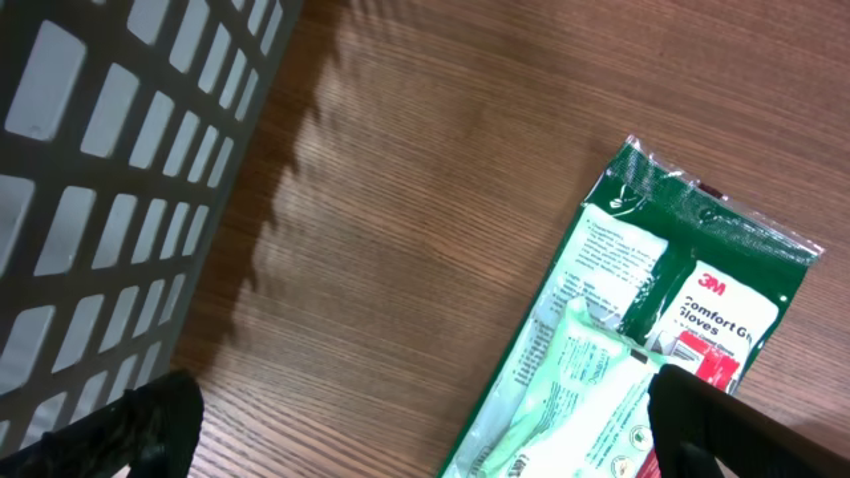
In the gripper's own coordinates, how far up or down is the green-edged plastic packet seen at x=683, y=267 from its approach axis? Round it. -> down by 0.05 metres
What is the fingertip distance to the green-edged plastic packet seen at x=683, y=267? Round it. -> 0.22 metres
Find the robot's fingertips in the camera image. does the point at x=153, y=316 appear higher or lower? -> higher
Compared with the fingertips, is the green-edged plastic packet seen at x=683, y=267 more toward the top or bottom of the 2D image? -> top
